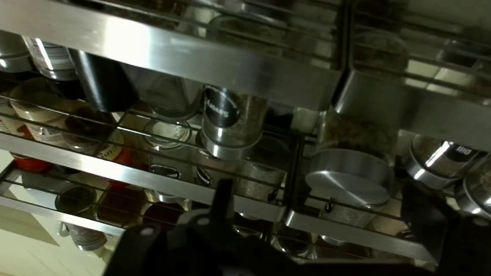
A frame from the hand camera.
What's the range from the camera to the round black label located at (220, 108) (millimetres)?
About 186 millimetres
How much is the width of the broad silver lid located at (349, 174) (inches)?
About 1.6 inches
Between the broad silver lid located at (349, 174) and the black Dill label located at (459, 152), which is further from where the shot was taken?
The black Dill label
